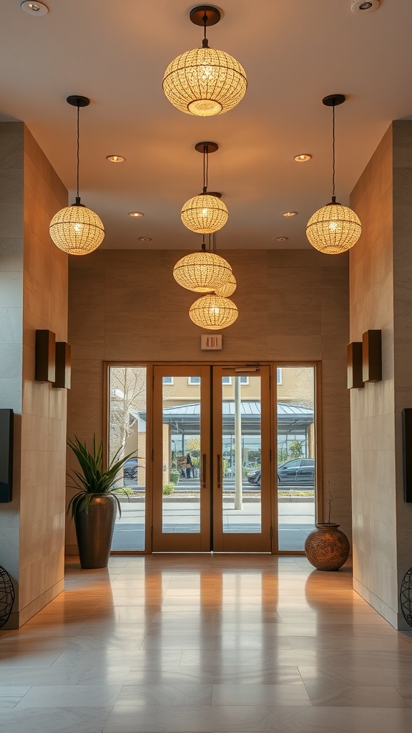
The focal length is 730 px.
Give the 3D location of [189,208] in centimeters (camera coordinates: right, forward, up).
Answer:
(-12, 527, 113)

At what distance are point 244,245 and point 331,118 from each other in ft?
11.9

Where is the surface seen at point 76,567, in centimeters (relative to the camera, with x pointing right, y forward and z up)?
(-145, 823, -225)

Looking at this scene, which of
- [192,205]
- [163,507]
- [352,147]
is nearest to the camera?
[192,205]

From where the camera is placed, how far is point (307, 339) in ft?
30.6

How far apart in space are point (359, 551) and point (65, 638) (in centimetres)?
288

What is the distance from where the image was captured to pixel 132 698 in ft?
12.9

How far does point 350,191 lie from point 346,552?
12.5ft

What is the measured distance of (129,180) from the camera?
23.0ft

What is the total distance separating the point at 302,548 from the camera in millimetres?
9172

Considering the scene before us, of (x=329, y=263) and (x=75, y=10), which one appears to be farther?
(x=329, y=263)

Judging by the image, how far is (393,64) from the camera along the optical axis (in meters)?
4.85

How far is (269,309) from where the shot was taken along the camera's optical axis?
9367 millimetres

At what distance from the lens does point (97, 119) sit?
5.69 meters

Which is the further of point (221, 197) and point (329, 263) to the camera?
point (329, 263)

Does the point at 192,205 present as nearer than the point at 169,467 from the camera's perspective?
Yes

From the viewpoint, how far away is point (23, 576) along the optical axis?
5531 millimetres

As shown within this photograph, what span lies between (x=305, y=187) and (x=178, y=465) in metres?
3.89

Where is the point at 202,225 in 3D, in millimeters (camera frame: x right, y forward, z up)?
(-23, 5254, 1005)

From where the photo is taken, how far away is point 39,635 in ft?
17.2

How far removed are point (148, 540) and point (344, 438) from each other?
2.77m

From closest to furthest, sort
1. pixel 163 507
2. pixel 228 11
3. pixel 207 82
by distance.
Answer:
pixel 207 82 < pixel 228 11 < pixel 163 507

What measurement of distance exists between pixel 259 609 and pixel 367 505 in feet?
4.29
